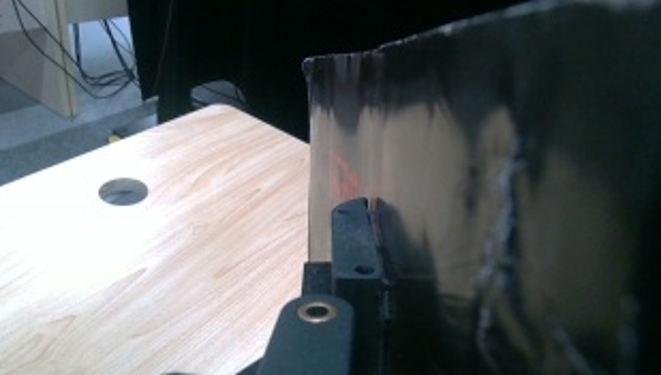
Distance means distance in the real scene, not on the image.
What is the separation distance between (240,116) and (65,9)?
46.59 inches

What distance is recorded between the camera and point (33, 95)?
5.642 ft

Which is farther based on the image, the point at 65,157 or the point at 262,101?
the point at 262,101

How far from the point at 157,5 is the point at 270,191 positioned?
1.147 m

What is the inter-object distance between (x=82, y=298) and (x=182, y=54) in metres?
1.308

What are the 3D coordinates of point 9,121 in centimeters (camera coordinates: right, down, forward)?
(-107.8, -22.2, 156.7)

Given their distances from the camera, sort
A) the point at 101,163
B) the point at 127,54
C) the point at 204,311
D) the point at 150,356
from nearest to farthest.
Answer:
1. the point at 150,356
2. the point at 204,311
3. the point at 101,163
4. the point at 127,54

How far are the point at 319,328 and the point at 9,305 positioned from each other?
0.396 meters

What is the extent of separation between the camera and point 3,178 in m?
1.332

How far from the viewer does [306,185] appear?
0.583 meters

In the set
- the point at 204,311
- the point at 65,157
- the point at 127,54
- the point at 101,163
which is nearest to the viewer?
the point at 204,311

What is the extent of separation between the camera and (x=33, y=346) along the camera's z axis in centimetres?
34.0

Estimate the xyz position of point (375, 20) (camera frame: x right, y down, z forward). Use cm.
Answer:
(13.3, -49.1, 139.6)

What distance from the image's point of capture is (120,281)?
1.328ft

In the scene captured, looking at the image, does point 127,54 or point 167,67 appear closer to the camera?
point 167,67

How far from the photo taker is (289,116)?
173.2cm

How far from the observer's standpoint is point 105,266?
41.5 cm

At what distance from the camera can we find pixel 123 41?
1.836 metres

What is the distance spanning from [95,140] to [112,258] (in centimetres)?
131.7

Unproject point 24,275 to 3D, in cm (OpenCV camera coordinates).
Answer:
(-26.0, 7.5, 39.0)

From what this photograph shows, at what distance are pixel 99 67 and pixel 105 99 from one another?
12.5 cm

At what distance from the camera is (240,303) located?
413 mm

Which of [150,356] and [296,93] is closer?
[150,356]
